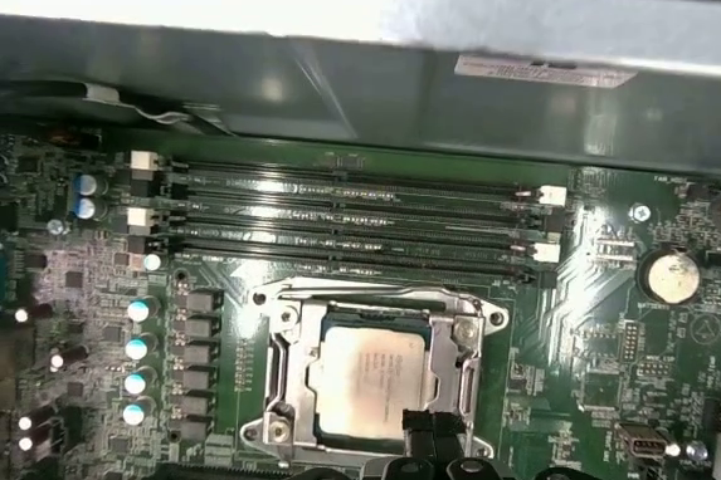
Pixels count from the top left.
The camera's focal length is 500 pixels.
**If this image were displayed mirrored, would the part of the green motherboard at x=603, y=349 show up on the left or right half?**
left

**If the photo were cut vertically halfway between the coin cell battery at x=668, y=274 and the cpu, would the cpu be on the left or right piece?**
left

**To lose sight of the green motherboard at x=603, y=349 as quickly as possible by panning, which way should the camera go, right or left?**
left

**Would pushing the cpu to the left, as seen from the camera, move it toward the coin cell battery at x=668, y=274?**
no

